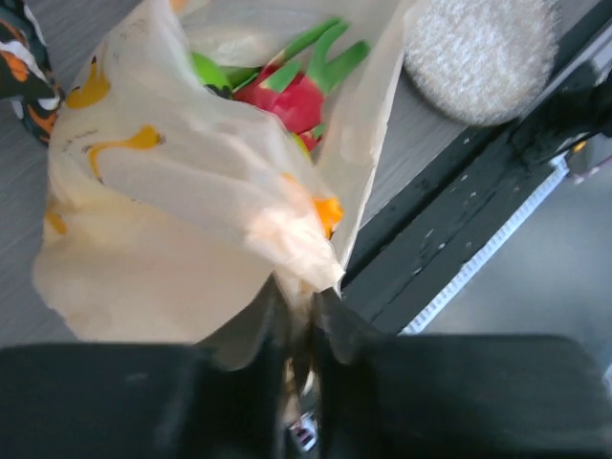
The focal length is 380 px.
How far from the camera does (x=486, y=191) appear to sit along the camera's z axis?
525 millimetres

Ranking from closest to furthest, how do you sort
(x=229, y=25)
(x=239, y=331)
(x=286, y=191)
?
1. (x=239, y=331)
2. (x=286, y=191)
3. (x=229, y=25)

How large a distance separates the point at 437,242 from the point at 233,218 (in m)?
0.426

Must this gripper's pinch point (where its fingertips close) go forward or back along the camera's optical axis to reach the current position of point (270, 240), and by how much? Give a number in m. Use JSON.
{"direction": "back", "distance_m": 0.022}

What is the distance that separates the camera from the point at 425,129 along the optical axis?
48.6cm

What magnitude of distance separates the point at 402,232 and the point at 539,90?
28.3cm

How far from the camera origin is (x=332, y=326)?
0.089m

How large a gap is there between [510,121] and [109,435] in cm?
61.8

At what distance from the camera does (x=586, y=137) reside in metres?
0.516

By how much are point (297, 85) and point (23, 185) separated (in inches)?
10.70

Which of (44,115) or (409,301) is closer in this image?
(44,115)

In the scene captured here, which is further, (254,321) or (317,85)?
(317,85)

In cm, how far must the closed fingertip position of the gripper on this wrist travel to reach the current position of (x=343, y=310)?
4.9

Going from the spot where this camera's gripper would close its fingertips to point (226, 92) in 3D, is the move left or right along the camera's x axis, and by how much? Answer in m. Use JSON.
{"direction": "left", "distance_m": 0.059}

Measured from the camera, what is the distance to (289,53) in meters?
0.356

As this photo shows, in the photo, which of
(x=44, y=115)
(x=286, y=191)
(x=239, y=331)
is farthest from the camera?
(x=44, y=115)

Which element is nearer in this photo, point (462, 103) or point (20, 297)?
point (20, 297)

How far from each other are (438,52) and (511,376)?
0.522 m

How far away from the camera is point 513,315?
0.560 meters

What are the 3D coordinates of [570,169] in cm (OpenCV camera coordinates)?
(40.9, -9.6, 57.7)

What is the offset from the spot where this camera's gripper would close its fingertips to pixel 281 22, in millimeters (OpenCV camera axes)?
(-21, -217, 205)

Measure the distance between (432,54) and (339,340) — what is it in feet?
1.593

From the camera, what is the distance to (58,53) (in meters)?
0.347

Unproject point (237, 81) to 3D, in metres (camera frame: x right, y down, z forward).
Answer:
(-0.066, -0.143, 0.356)

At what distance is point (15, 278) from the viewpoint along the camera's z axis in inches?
13.81

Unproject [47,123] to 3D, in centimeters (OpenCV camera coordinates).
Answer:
(-18.9, -7.9, 27.0)

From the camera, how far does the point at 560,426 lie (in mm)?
30
